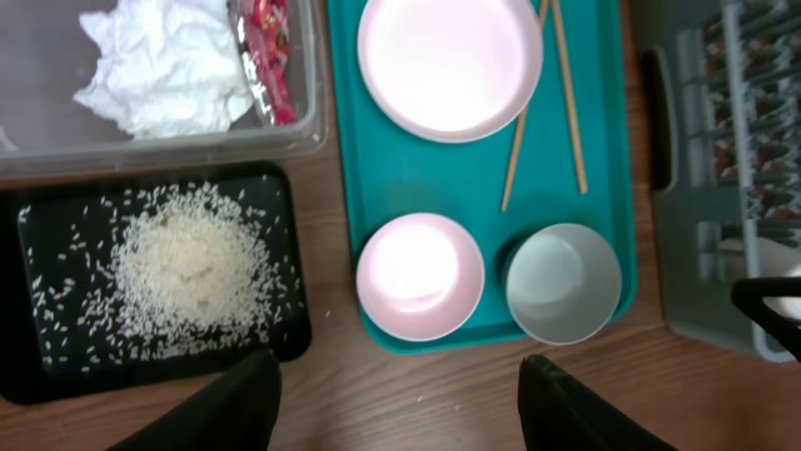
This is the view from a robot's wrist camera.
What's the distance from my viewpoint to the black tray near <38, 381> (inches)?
approx. 14.8 inches
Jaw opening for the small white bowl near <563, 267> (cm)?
approx. 11.8 centimeters
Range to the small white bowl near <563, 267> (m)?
approx. 0.442 meters
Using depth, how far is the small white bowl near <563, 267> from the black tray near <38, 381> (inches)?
approx. 20.8 inches
